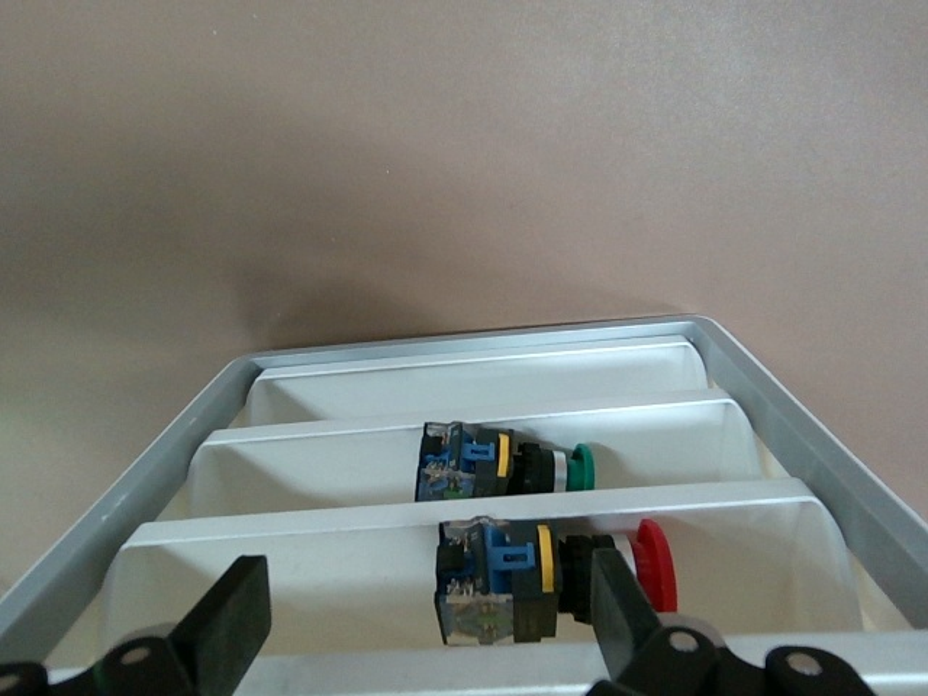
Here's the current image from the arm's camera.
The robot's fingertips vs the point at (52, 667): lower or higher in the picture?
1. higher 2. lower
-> 1.
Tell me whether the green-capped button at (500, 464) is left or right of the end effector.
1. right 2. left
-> 1.
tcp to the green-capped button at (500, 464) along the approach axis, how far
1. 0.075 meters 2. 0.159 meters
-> 1.
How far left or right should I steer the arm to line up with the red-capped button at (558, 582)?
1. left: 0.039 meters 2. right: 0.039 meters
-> 2.
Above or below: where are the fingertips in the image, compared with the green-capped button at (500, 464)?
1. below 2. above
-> 1.
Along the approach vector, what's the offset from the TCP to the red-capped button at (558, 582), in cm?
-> 1.0 centimeters
